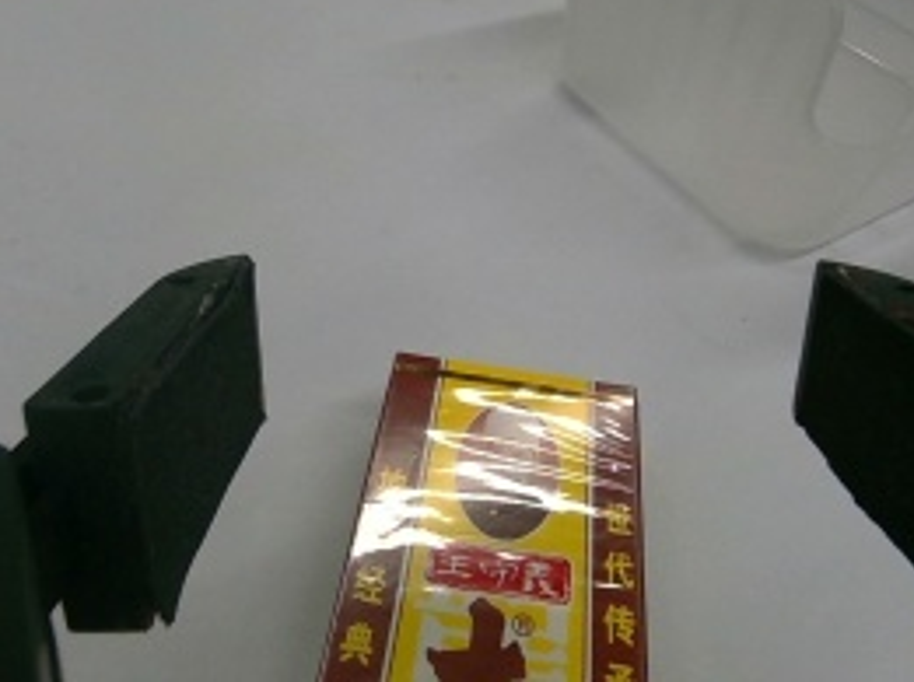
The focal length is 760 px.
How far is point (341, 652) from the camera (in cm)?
13.6
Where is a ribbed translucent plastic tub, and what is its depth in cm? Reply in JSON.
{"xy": [866, 8], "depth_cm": 33.1}
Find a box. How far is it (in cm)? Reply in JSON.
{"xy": [495, 592], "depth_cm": 14.6}
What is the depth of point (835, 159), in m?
0.217
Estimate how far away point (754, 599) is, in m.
0.174
